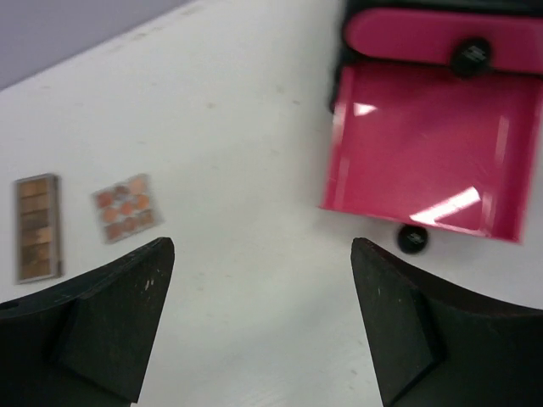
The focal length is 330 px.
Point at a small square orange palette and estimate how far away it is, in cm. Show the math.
Pixel: (127, 211)
Edges: (98, 220), (151, 198)
Size in the image = sqrt((151 - 98)^2 + (220 - 198)^2) = 57 px
True size ≈ 6.9 cm
Depth = focal length * true size / size in the image = 330 * 6.9 / 57 = 39.9 cm
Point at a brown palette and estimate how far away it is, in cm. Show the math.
Pixel: (36, 192)
Edges: (37, 177), (40, 279)
Size in the image = sqrt((40 - 37)^2 + (279 - 177)^2) = 102 px
True size ≈ 12.6 cm
Depth = focal length * true size / size in the image = 330 * 12.6 / 102 = 40.8 cm
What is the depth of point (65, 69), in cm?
44.6
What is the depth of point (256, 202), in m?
0.39
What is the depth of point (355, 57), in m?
0.28
